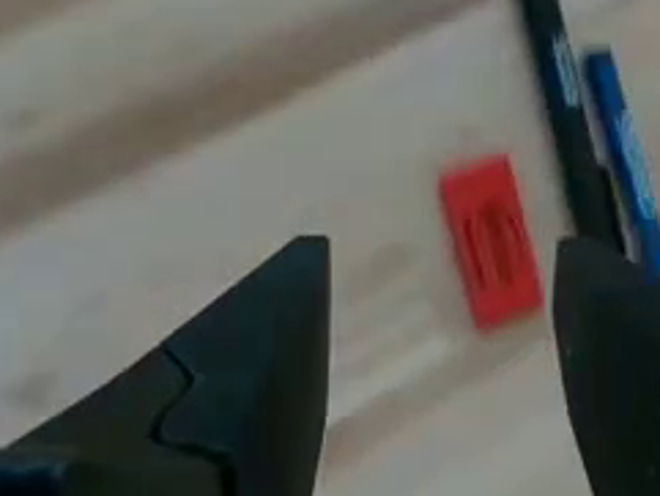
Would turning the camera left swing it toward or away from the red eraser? away from
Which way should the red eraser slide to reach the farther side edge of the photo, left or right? left
